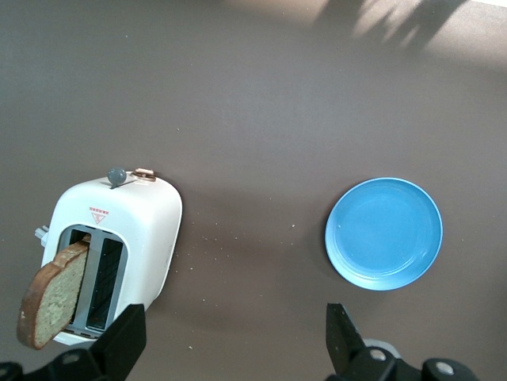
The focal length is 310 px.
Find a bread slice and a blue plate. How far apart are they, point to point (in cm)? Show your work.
Bread slice: at (50, 299), depth ≈ 33.4 cm
Blue plate: at (384, 230), depth ≈ 53.8 cm
Offset across the image ≈ 45.5 cm
Depth offset = 53.8 - 33.4 = 20.4 cm
Distance = √(offset across the image² + depth offset²) = √(45.5² + 20.4²) = 49.9 cm
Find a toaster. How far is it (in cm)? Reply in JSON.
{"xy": [129, 210], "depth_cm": 37.2}
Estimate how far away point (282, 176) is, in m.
0.53
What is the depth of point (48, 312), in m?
0.34
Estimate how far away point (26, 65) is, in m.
0.50
